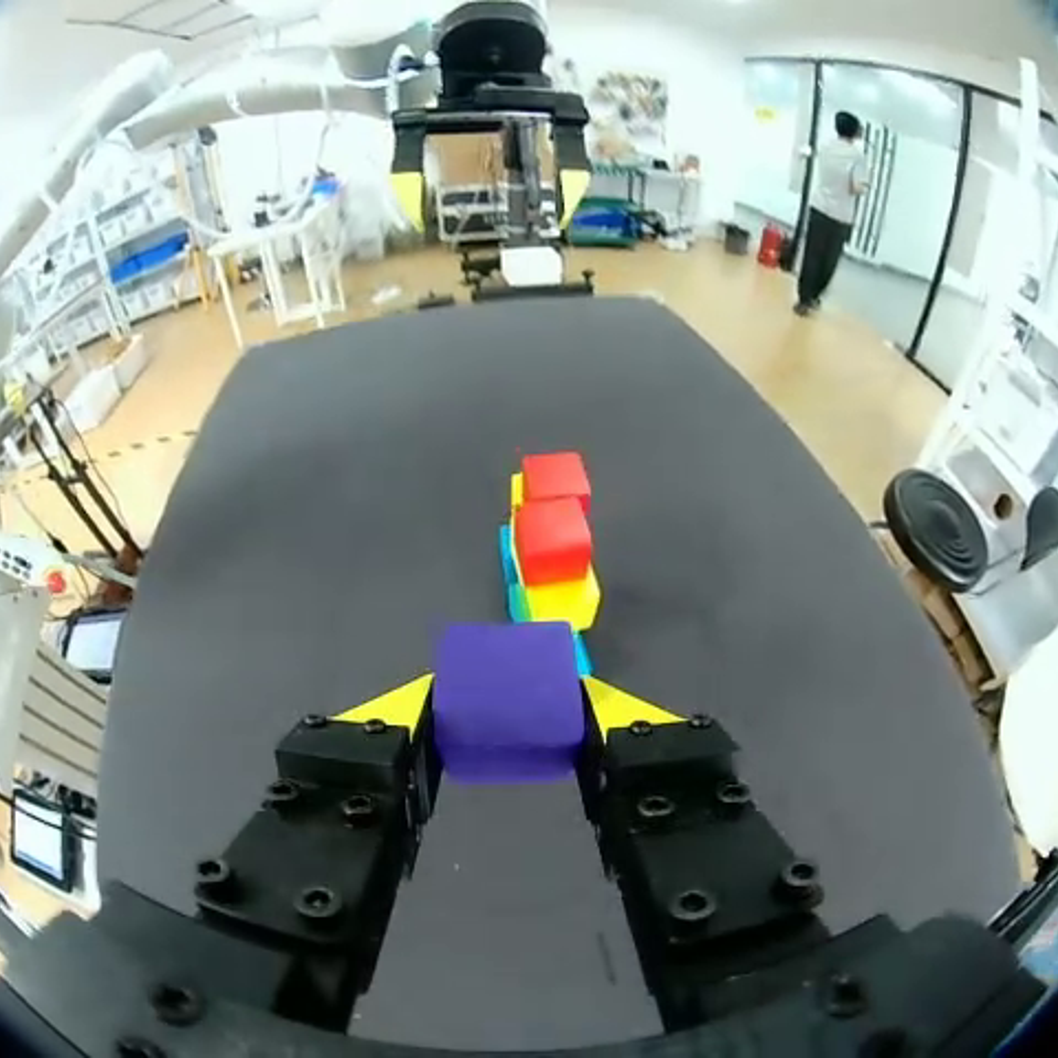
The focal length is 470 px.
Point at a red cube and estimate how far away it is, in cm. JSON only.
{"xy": [552, 530], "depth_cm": 20.9}
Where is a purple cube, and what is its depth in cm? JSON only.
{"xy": [508, 706], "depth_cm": 8.4}
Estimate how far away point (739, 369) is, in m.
2.086
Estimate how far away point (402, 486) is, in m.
0.396
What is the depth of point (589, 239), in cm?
344.3
